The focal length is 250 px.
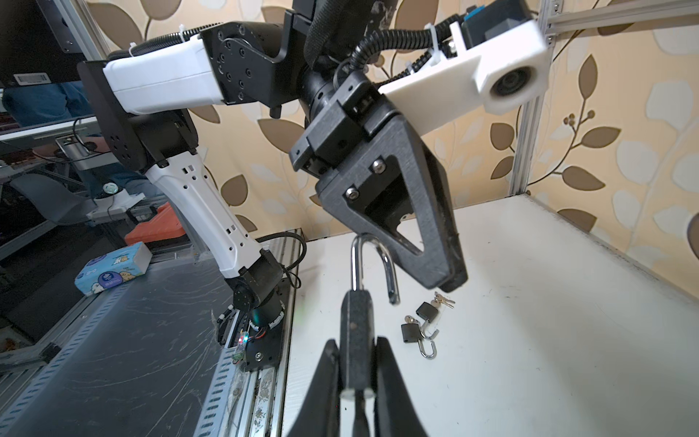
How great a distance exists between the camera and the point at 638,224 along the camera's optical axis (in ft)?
1.664

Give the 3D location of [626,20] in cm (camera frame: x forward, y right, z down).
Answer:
(45.0, 49.5, -33.2)

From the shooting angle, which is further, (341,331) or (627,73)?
(627,73)

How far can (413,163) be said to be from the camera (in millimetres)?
125

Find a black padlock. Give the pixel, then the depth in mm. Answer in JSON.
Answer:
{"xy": [357, 333], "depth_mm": 81}

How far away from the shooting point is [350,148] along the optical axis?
148 mm

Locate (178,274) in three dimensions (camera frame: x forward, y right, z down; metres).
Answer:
(0.680, -0.501, 0.162)

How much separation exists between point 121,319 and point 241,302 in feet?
1.259

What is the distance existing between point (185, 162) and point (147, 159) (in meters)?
0.042

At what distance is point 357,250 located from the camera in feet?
0.352

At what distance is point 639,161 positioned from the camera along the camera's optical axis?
487 mm

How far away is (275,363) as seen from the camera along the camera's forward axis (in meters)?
0.427

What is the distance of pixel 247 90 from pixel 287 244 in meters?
0.557

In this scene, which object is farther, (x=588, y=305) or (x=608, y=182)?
(x=608, y=182)

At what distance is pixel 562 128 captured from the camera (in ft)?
2.101

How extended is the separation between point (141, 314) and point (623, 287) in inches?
40.33

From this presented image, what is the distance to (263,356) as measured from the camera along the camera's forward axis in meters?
0.437

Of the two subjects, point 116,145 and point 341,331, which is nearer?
point 341,331
